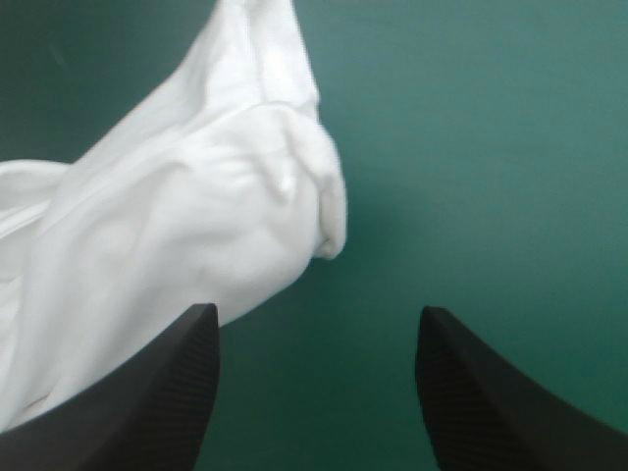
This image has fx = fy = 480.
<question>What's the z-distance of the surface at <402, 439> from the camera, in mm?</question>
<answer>208 mm</answer>
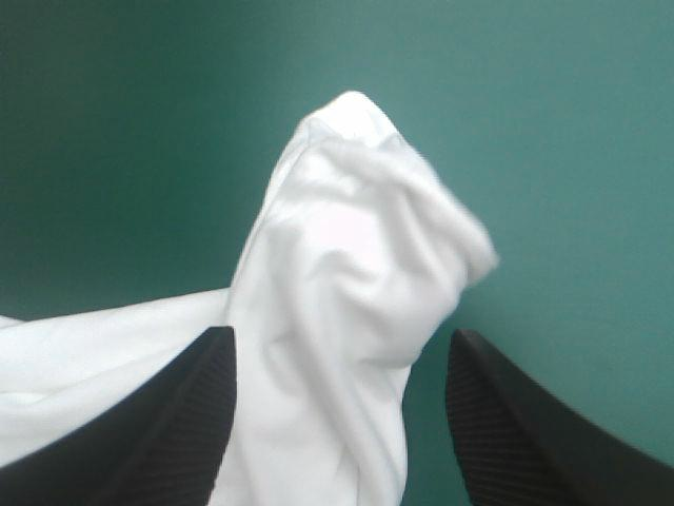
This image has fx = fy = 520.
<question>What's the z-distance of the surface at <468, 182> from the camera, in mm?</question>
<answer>220 mm</answer>
